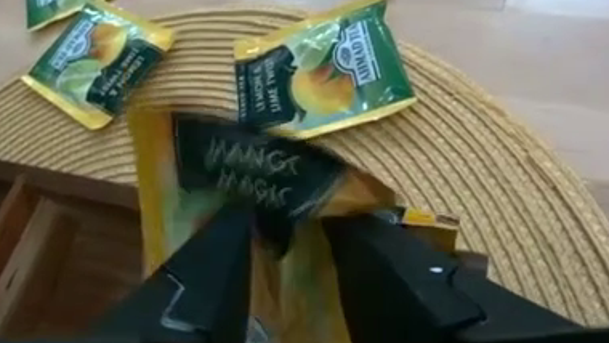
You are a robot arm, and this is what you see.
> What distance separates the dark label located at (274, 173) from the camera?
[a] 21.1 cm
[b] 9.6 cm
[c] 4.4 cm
b
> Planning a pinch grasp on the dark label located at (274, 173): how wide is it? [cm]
1.3 cm
